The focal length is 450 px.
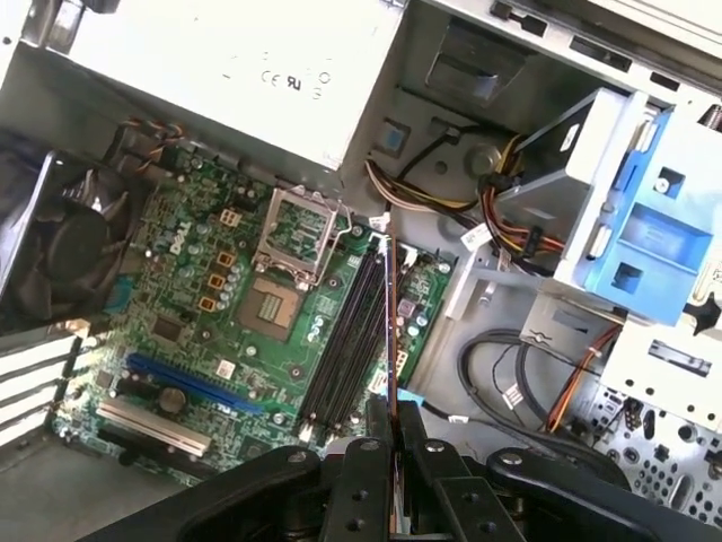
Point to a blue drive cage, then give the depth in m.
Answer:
[649, 226], 0.190 m

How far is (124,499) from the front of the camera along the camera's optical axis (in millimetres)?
316

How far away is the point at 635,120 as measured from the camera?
0.187 m

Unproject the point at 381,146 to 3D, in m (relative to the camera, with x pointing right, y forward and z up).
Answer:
(0.015, 0.345, 0.100)

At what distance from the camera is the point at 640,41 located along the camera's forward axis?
178 millimetres

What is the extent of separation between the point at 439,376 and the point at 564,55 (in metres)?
0.247

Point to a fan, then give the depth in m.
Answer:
(68, 250), 0.235 m

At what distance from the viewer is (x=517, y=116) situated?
28.7cm

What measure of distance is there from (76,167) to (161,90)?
0.205ft

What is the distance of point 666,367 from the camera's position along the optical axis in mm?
197

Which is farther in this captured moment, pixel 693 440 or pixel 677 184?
pixel 693 440

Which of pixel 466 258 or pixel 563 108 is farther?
pixel 466 258

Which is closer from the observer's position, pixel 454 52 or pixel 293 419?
pixel 454 52

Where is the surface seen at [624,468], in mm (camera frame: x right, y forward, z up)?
(179, 302, -131)

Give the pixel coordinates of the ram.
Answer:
[392, 328]

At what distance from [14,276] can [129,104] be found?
4.31 inches

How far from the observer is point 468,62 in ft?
0.637

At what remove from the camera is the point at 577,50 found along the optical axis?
185mm

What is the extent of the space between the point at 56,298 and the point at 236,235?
127mm

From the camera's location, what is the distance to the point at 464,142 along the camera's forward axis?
1.130ft
